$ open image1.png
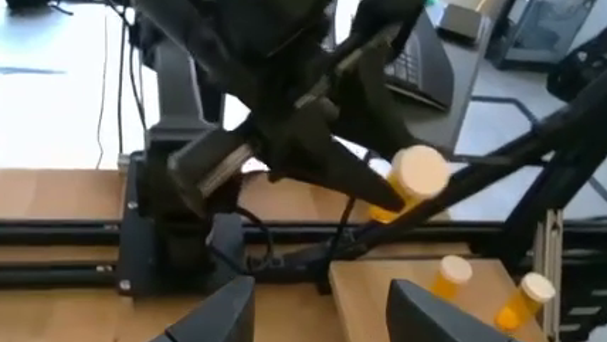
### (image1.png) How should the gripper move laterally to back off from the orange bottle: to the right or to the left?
left

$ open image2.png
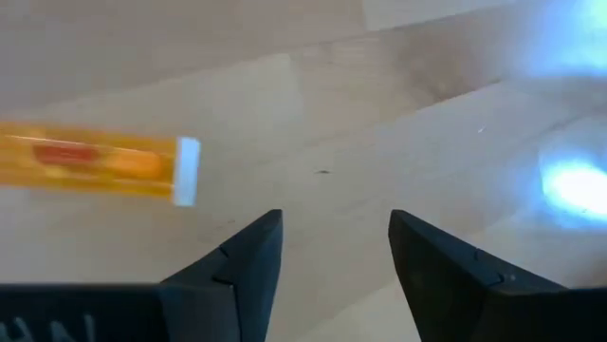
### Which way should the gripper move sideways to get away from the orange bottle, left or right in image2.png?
right

